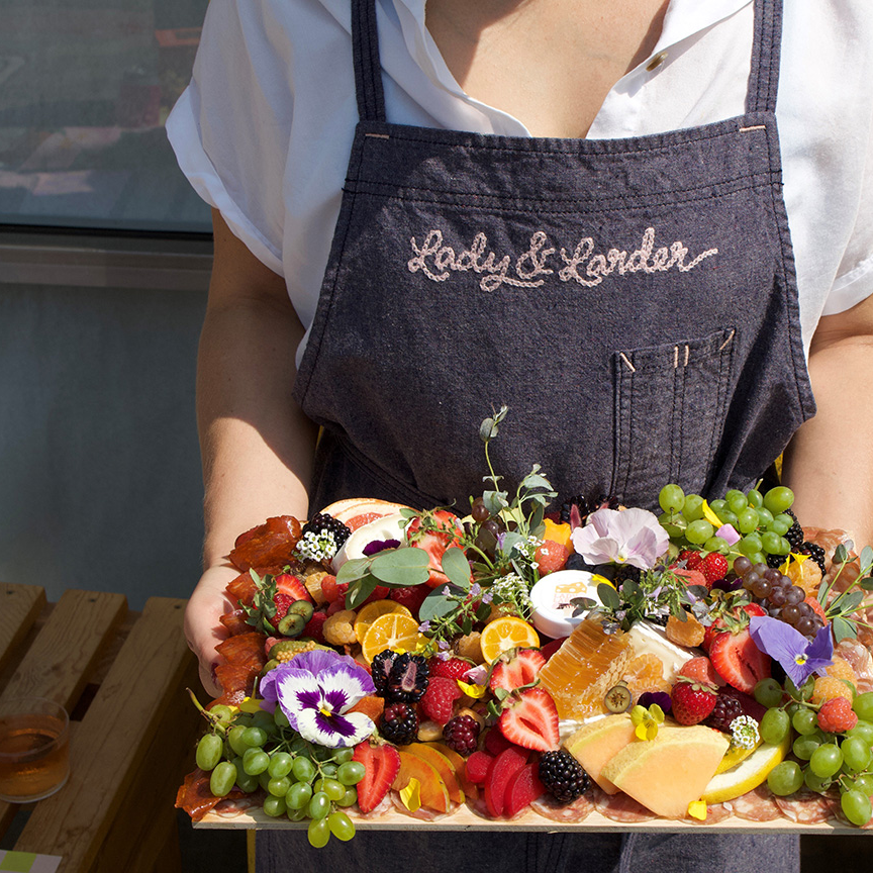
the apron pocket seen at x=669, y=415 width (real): 71 mm
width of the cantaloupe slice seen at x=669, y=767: 47 mm
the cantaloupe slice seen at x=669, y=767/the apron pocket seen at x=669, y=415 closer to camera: The cantaloupe slice
